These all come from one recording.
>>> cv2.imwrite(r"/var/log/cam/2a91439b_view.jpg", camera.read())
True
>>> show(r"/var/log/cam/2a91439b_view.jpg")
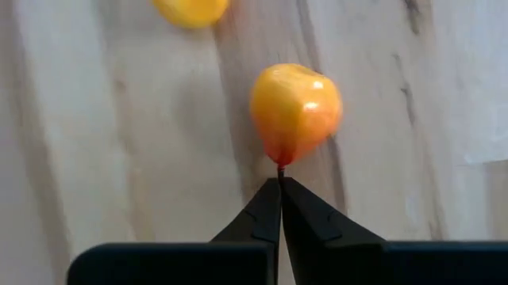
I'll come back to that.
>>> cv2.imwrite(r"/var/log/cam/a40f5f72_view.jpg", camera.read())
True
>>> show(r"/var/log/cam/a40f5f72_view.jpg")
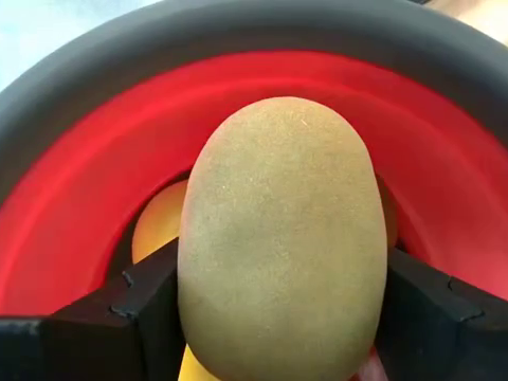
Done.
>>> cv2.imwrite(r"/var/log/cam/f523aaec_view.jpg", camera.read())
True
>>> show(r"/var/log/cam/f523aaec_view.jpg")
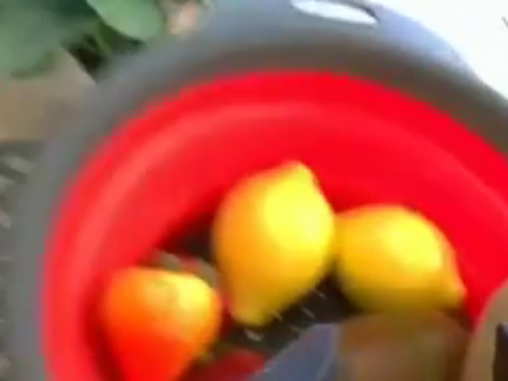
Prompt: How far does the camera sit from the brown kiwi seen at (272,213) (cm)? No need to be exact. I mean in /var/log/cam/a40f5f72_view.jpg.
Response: Approximately 7 cm.

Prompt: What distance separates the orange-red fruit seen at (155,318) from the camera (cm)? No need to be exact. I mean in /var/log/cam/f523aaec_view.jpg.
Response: Approximately 20 cm.

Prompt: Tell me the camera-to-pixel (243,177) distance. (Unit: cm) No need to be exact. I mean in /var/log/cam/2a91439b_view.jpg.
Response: Approximately 11 cm.

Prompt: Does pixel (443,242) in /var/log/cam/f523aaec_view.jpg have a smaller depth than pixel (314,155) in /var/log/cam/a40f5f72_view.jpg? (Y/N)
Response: N.

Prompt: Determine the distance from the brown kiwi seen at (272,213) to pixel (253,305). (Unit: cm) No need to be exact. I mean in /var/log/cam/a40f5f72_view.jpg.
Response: Approximately 2 cm.

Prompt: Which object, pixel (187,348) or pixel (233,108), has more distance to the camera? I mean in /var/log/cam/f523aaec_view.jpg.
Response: Pixel (233,108).

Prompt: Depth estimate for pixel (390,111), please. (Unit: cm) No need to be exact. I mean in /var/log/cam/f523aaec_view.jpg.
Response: Approximately 26 cm.

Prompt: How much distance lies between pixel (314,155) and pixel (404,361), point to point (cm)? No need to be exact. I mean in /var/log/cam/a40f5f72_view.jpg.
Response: Approximately 5 cm.

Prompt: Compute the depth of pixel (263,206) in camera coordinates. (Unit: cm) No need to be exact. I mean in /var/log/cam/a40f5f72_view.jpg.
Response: Approximately 7 cm.

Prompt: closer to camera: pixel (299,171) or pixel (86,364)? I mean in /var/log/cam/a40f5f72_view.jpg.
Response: Pixel (86,364).

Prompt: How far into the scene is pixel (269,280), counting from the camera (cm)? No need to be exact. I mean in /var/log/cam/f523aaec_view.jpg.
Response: Approximately 24 cm.

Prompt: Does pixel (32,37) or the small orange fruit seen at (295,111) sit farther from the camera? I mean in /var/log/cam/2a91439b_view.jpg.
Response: Pixel (32,37).

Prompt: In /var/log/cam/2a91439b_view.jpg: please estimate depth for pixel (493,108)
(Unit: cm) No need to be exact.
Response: Approximately 10 cm.

